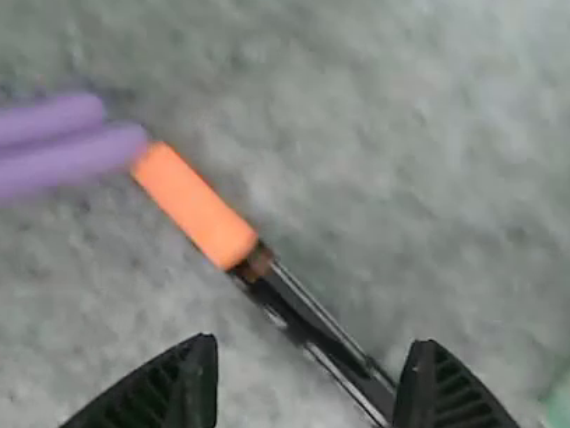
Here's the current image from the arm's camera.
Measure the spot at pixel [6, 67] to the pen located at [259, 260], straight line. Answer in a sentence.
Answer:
Between the spot at pixel [6, 67] and the pen located at [259, 260], the distance is 6.2 cm.
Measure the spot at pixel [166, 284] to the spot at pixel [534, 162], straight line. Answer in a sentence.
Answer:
Between the spot at pixel [166, 284] and the spot at pixel [534, 162], the distance is 8.2 cm.
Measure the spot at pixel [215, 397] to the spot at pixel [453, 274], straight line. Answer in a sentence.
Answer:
Between the spot at pixel [215, 397] and the spot at pixel [453, 274], the distance is 5.8 cm.
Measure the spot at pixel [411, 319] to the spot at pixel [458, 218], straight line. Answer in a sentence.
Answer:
Between the spot at pixel [411, 319] and the spot at pixel [458, 218], the distance is 2.5 cm.
